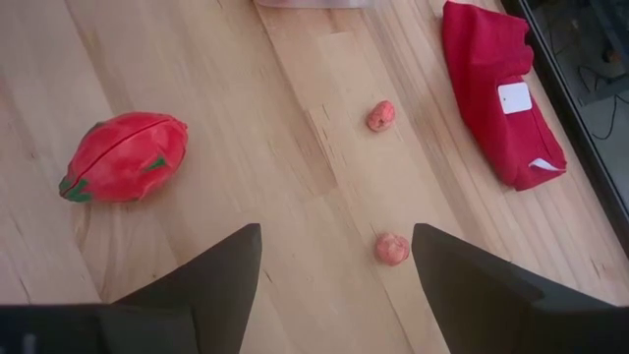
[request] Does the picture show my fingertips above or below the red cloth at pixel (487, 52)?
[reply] below
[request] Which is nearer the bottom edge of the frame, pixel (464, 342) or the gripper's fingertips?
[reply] pixel (464, 342)
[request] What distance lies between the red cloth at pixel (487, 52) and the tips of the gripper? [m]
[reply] 0.346
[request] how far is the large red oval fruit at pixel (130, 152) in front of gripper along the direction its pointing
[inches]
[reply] 2.8
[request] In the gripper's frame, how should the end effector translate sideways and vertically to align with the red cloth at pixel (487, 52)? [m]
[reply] right 0.186 and up 0.065
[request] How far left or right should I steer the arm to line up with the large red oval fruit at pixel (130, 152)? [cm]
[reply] left 10.9
